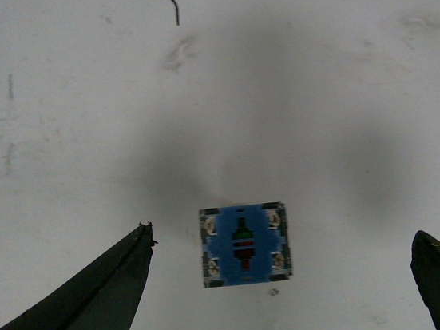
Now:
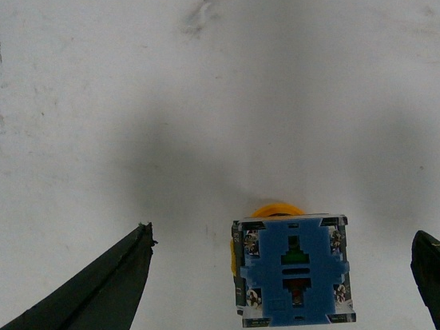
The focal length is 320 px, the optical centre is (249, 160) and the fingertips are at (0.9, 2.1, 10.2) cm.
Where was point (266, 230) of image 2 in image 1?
[220, 214]
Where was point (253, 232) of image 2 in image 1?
[211, 216]
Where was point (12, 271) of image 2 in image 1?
[19, 276]
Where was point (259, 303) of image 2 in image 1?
[217, 270]
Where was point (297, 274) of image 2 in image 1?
[244, 246]
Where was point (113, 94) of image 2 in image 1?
[107, 121]
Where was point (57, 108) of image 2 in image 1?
[60, 135]
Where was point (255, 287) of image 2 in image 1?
[214, 258]
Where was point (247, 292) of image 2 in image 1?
[208, 263]
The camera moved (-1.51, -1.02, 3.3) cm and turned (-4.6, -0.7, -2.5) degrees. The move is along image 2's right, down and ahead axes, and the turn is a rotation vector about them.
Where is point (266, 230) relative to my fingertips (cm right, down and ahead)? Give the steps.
Match in image 1: (220, 214)
Lens distortion: small
With the camera's turn undone = (220, 214) rotated by (4.6, 0.7, 2.5) degrees = (222, 187)
Disparity in x = 222 - 266 = -44 px
Pixels from centre = 222 - 249 = -27 px
Depth = (focal length * move right - pixels from centre * move ahead) / disparity = (320 * (-1.51) - (-27) * 3.3) / (-44) = (-483.2 - (-89.1)) / (-44) = -394.1 / (-44) = 9.0 cm
Right of the camera = (x - centre x) * depth / focal length = (266 - 249) * 9.0 / 320 = 0.5 cm
Down from the camera = (y - centre y) * depth / focal length = (230 - 160) * 9.0 / 320 = 2.0 cm
From the fingertips = (right, down, depth) - fingertips = (0.5, 2.0, 9.0) - (0.9, 2.1, 10.2) = (-0.4, -0.1, -1.2) cm
Between the fingers? yes
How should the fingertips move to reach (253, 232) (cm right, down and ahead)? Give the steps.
Match in image 1: (211, 216)
Lens distortion: small
With the camera's turn undone = (211, 216) rotated by (4.6, 0.7, 2.5) degrees = (214, 188)
Disparity in y = 188 - 232 = -44 px
Pixels from centre = 188 - 160 = 28 px
Depth = (focal length * move down - pixels from centre * move ahead) / disparity = (320 * (-1.02) - 28 * 3.3) / (-44) = (-326.4 - 92.4) / (-44) = -418.8 / (-44) = 9.5 cm
Right of the camera = (x - centre x) * depth / focal length = (253 - 249) * 9.5 / 320 = 0.1 cm
Down from the camera = (y - centre y) * depth / focal length = (232 - 160) * 9.5 / 320 = 2.1 cm
From the fingertips = (right, down, depth) - fingertips = (0.1, 2.1, 9.5) - (0.9, 2.1, 10.2) = (-0.8, 0.0, -0.7) cm
Between the fingers? yes
